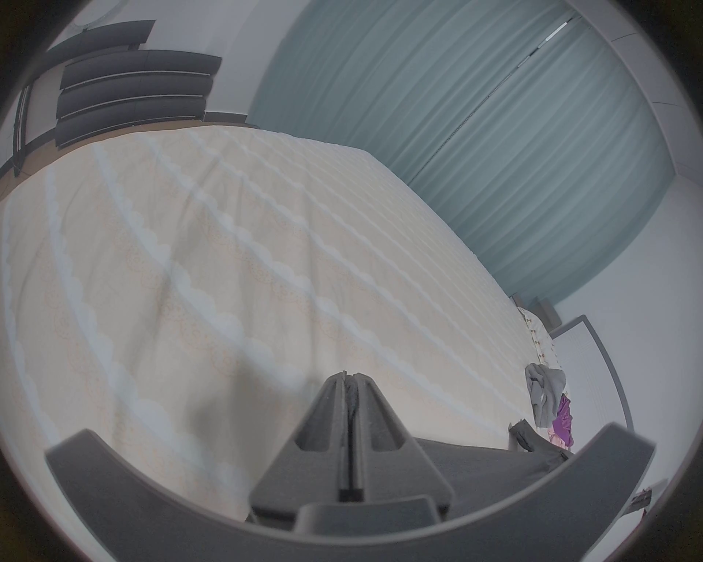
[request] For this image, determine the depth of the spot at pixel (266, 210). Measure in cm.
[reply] 21.2
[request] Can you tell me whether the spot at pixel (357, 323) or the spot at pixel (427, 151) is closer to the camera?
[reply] spot at pixel (357, 323)
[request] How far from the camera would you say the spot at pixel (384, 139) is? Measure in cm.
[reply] 114.4
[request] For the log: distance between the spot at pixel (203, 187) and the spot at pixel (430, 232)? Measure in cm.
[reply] 62.4
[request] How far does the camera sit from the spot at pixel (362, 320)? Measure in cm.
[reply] 20.0
